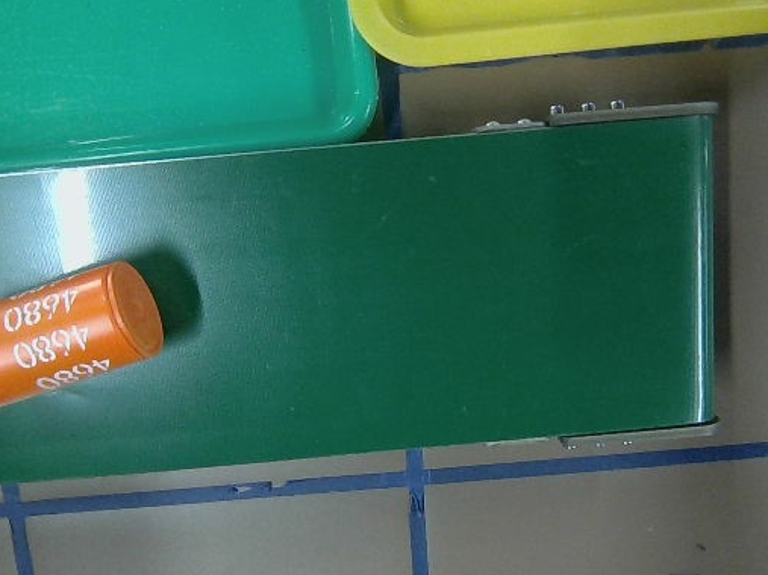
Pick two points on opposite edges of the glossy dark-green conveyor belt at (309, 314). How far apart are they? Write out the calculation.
True size ≈ 14.7 cm
Edges: (296, 150), (321, 455)
Size in pixels = √((321 - 296)² + (455 - 150)²) = 306 px
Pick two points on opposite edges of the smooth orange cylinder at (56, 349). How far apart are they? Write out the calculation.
True size ≈ 4.6 cm
Edges: (36, 289), (69, 385)
Size in pixels = √((69 - 36)² + (385 - 289)²) = 102 px
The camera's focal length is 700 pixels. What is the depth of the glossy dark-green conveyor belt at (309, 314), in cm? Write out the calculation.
Depth = focal length × true size / size in pixels = 700 × 14.7 / 306 = 33.6 cm
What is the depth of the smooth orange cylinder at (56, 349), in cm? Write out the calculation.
Depth = focal length × true size / size in pixels = 700 × 4.6 / 102 = 31.6 cm
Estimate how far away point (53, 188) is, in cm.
32.8
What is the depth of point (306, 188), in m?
0.328
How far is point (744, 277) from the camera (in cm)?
40.9
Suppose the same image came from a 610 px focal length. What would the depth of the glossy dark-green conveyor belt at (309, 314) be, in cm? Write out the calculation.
Depth = focal length × true size / size in pixels = 610 × 14.7 / 306 = 29.3 cm
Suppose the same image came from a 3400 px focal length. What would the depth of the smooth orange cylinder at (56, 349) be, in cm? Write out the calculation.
Depth = focal length × true size / size in pixels = 3400 × 4.6 / 102 = 153.3 cm
